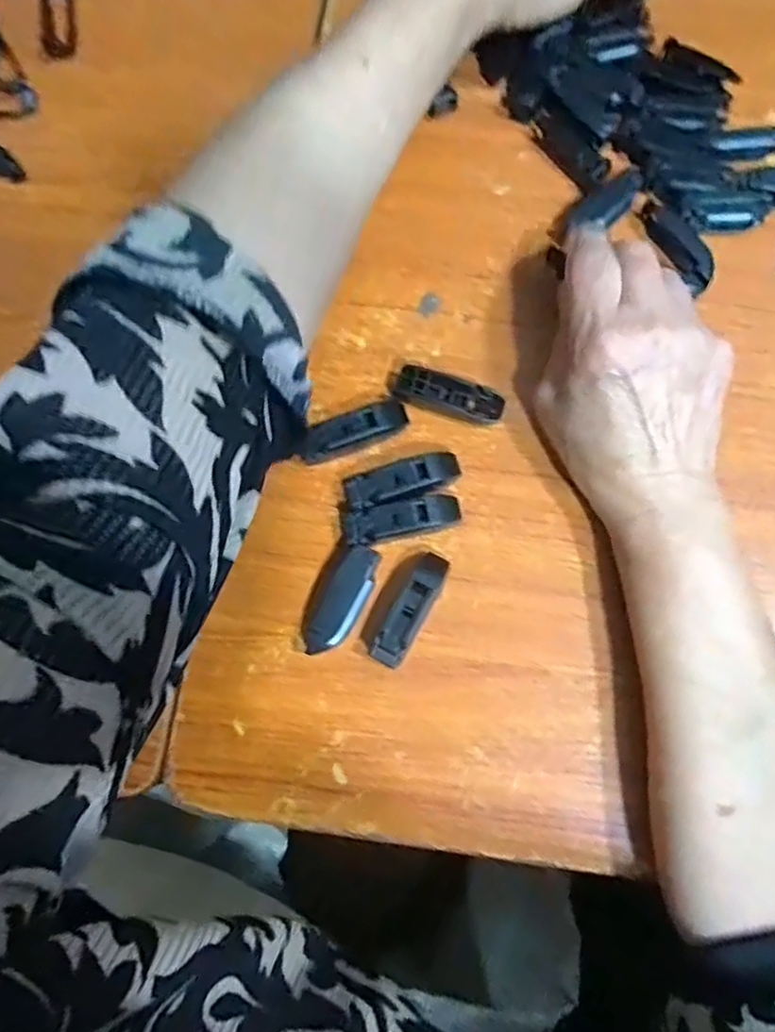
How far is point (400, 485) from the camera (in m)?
0.323
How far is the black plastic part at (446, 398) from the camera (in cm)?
34.1
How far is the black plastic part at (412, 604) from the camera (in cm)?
32.0
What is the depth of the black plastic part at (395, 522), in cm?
32.9
